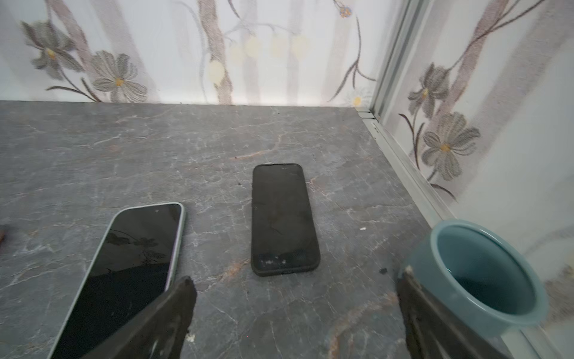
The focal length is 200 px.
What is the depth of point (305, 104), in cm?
51.8
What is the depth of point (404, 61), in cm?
44.2
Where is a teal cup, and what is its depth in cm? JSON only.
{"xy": [465, 264], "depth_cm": 18.9}
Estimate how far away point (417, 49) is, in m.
0.41
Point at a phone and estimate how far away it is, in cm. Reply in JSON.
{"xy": [284, 236], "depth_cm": 23.0}
